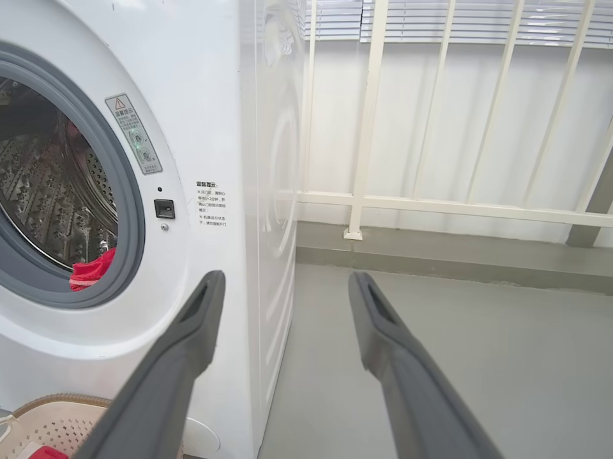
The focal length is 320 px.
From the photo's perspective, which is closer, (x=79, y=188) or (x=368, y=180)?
(x=79, y=188)

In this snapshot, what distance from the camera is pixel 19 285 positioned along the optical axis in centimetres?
41.8

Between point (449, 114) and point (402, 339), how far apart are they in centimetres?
132.0

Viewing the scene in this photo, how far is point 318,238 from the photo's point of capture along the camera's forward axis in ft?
4.31

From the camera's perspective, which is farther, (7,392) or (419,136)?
(419,136)

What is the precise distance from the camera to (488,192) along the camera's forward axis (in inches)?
50.28

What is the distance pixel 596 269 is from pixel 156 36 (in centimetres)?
150.3

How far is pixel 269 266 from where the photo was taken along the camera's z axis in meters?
0.47

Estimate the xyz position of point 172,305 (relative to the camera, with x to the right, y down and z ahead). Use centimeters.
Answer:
(-17.2, 9.8, 38.1)

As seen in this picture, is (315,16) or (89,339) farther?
(315,16)

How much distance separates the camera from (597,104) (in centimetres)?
114.5

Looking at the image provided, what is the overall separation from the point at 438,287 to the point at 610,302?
1.855 ft

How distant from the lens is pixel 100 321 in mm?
421

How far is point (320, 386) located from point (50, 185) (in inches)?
30.52

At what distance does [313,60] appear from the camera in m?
1.21

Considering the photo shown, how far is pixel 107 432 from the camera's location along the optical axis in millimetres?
51

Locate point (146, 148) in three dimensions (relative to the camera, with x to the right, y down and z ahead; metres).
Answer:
(-0.169, -0.086, 0.321)

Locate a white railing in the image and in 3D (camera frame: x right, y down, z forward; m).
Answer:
(430, 127), at (0.438, -0.365, 1.192)
